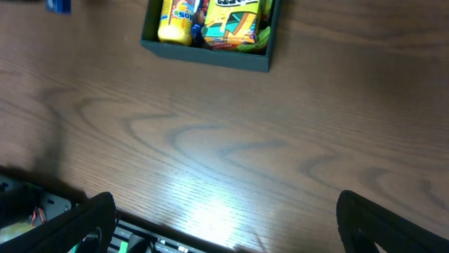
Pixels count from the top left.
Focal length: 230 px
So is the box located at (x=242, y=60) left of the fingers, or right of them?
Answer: right
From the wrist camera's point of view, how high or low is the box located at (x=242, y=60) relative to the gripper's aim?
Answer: up: 0.7 inches
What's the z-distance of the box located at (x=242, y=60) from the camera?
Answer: 13.6 inches
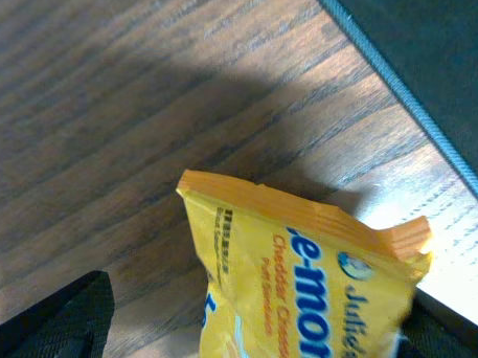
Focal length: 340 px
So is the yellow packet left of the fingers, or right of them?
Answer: right
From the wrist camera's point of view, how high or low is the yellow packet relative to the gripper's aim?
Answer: up: 0.9 inches
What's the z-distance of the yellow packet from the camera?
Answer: 2.7 inches
